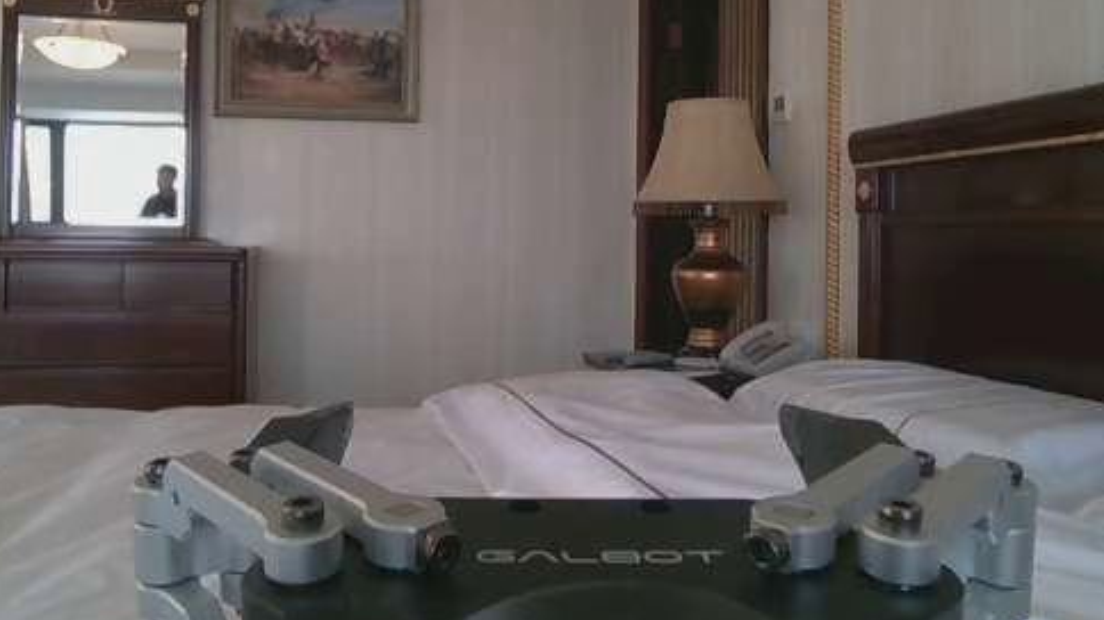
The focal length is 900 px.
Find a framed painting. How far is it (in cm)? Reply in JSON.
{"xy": [315, 44], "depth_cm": 360.6}
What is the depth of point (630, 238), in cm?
387.7
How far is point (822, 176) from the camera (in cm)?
239.2
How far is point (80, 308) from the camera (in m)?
2.96
